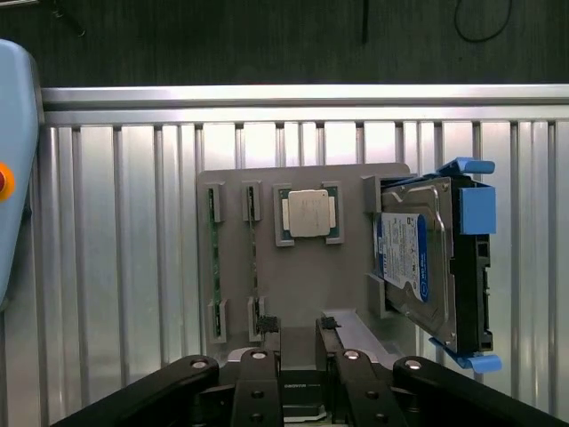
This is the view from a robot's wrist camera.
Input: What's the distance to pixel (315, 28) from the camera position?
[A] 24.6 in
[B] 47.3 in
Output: [B]
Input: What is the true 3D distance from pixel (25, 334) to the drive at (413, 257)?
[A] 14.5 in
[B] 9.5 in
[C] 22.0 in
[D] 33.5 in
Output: [A]
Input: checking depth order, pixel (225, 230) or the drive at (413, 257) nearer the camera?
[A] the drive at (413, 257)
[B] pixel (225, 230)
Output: [A]
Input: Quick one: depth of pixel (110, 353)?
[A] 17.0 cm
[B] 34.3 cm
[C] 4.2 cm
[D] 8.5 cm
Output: [B]
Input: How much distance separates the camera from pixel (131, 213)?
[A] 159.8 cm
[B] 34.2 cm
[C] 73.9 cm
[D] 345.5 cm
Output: [B]
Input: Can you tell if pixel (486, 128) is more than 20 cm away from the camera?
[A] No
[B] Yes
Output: [B]
